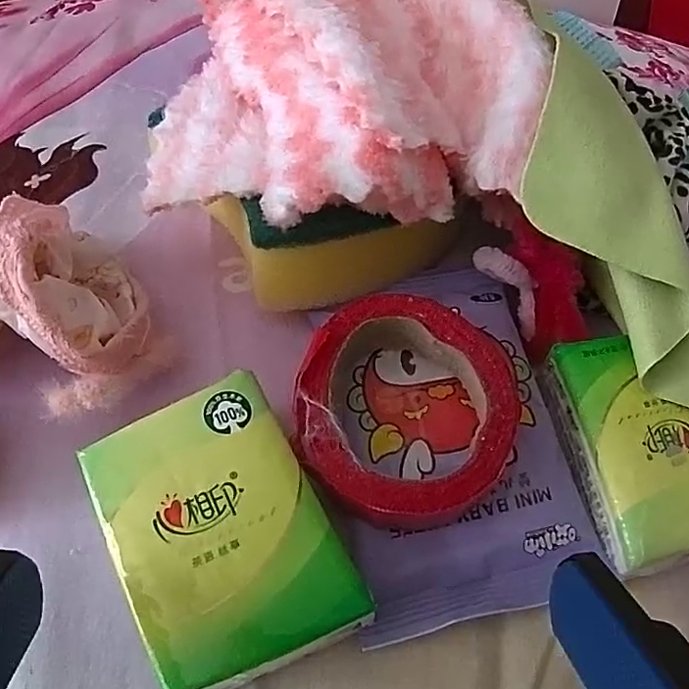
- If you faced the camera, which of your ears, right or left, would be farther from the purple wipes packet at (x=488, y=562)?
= right
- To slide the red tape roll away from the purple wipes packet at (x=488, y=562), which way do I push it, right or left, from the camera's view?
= left
